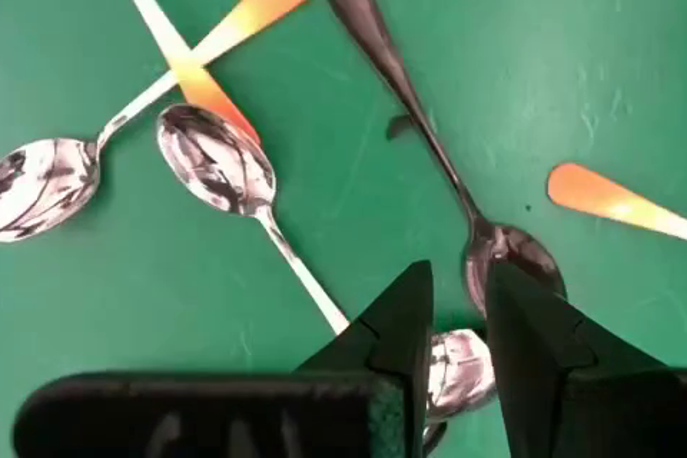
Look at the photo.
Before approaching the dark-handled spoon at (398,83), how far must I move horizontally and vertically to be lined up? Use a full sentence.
Centering the claw on the dark-handled spoon at (398,83) means moving it 1.5 centimetres left and 3.3 centimetres up.
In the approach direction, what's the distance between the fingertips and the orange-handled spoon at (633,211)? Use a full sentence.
The fingertips would draw even with the orange-handled spoon at (633,211) after a forward move of 9.6 centimetres.
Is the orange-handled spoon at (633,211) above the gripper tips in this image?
Yes.
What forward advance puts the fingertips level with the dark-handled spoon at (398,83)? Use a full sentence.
In the gripper's forward direction, the gap from the tips to the dark-handled spoon at (398,83) measures 10.7 centimetres.
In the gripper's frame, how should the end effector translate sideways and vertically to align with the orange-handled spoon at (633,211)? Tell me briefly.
Go 9.0 centimetres right and 2.0 centimetres down.
